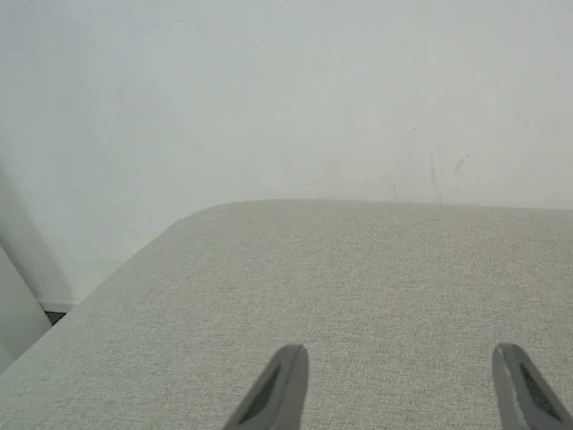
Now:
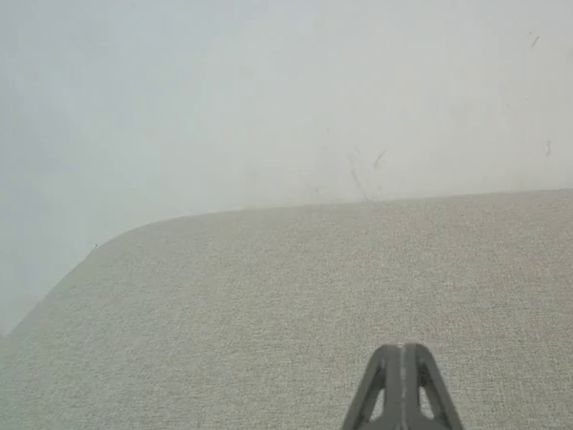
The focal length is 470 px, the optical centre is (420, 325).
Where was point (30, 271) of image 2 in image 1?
[109, 234]
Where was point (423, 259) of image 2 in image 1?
[508, 271]
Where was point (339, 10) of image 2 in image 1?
[444, 12]
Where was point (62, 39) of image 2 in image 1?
[172, 16]
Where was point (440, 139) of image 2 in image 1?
[526, 150]
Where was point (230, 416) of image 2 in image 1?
[307, 405]
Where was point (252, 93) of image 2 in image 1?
[345, 86]
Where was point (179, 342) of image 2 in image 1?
[260, 324]
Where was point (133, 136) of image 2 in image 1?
[225, 117]
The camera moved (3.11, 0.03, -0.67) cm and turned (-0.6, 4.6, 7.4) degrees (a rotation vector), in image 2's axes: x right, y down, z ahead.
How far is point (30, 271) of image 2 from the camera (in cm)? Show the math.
In image 1: (109, 234)
Lens distortion: too large to triangulate
Estimated depth ≈ 78.1 cm
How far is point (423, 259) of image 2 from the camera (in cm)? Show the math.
In image 1: (508, 271)
Lens distortion: small
Corrected for the turn = (508, 271) rotated by (0.6, -4.6, -7.4) degrees = (462, 258)
Shift in x = 462 - 423 = 39 px
Pixels from centre = 462 - 420 = 42 px
Depth = (focal length * move right - pixels from centre * move ahead) / shift = (470 * 3.11 - 42 * (-0.67)) / 39 = (1461.7 - (-28.14)) / 39 = 1489.84 / 39 = 38.2 cm
